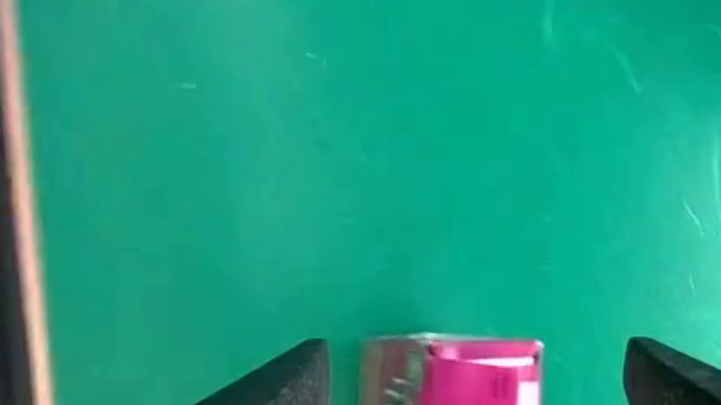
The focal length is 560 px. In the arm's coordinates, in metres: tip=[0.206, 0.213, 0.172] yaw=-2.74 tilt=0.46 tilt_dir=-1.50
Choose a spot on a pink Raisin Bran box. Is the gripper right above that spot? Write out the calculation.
Pink Raisin Bran box: at (451, 387)
Going straight down, the gripper lands at: (446, 349)
Error right in the image ≈ 0.001 m
Error up in the image ≈ -0.011 m
Image right, in the arm's axes = (cos(yaw), sin(yaw)) = (cos(-2.74), sin(-2.74)) = (-0.920, -0.391)
Image up, in the arm's axes = (-sin(yaw), cos(yaw)) = (0.391, -0.920)
Move = error right * image right + error up * image up = 0.001 * (-0.920, -0.391) + (-0.011) * (0.391, -0.920) = (-0.005, 0.010) m
Target = tip + move = (0.206, 0.213) + (-0.005, 0.010) = (0.201, 0.223) m
Distance to move = sqrt((-0.005)^2 + 0.010^2) = 0.011 m
Lined up (within 0.02 m)? 0.011 < 0.02, so yes
